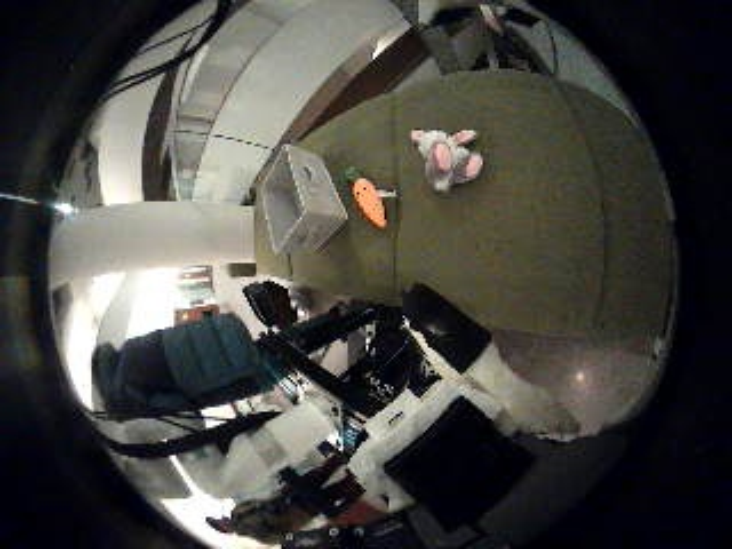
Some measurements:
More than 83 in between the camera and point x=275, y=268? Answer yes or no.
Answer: No.
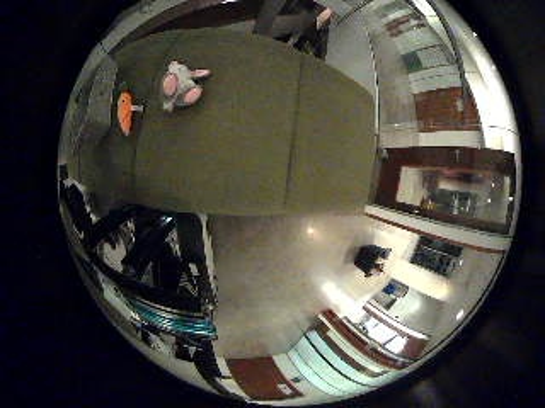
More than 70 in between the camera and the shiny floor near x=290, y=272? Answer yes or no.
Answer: No.
